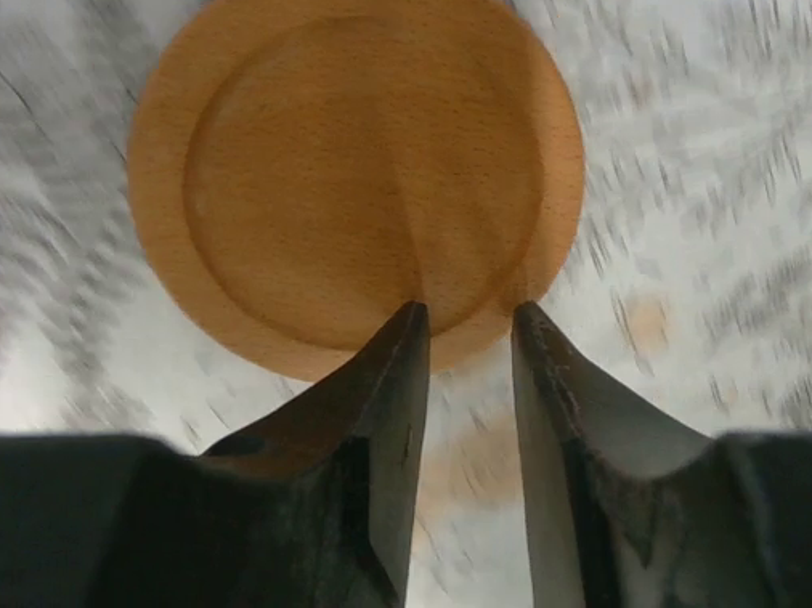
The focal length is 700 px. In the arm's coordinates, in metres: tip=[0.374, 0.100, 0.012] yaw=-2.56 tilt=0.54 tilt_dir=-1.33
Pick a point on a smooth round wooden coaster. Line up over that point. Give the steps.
Smooth round wooden coaster: pixel (355, 158)
Going straight down, the gripper lands at: (466, 307)
Error right in the picture ≈ -0.022 m
Error up in the picture ≈ 0.035 m
Picture right, in the arm's axes = (cos(yaw), sin(yaw)) = (cos(-2.56), sin(-2.56)) = (-0.836, -0.549)
Picture up, in the arm's axes = (-sin(yaw), cos(yaw)) = (0.549, -0.836)
Move = error right · picture right + error up · picture up = -0.022 · (-0.836, -0.549) + 0.035 · (0.549, -0.836) = (0.038, -0.017) m
Target = tip + move = (0.374, 0.100) + (0.038, -0.017) = (0.412, 0.083) m
Length of the move = √(0.038² + (-0.017)²) = 0.042 m
Lined up before moving (within 0.02 m)? 0.042 ≥ 0.02, so no
